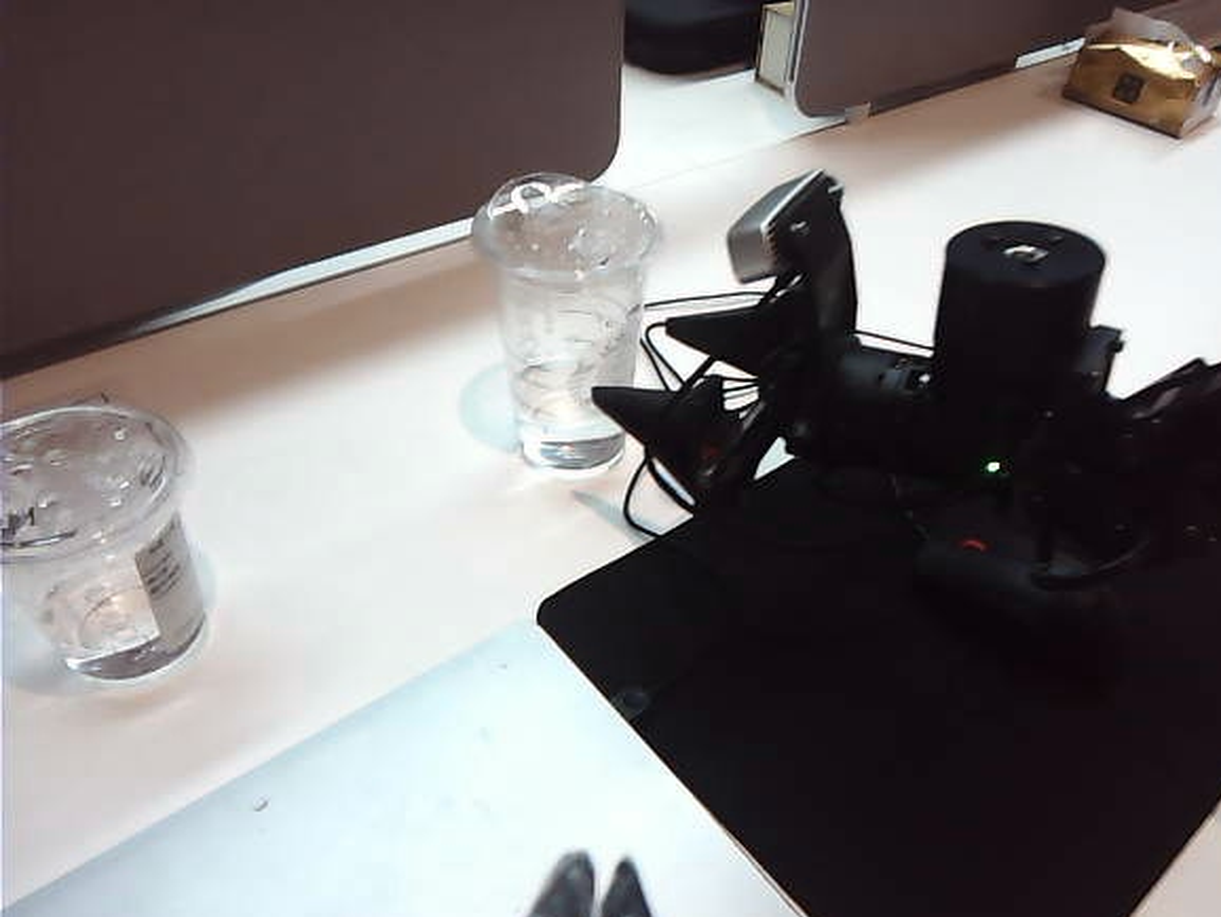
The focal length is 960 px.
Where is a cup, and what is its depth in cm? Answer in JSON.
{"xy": [565, 317], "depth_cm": 47.8}
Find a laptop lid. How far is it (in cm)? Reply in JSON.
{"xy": [383, 848], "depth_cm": 37.9}
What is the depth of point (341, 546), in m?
0.515
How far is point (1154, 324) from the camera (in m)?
0.729
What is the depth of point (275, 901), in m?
0.361
